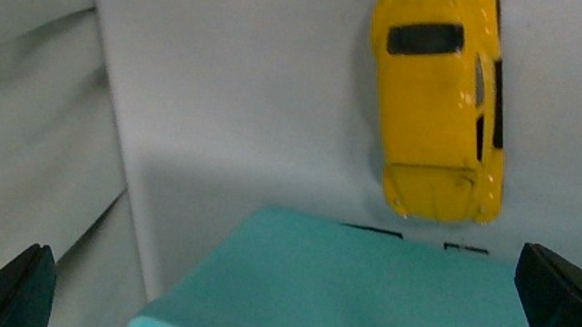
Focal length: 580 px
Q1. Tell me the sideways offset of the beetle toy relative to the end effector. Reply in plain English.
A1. Estimate: 6.7cm right.

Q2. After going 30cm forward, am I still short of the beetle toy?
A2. no

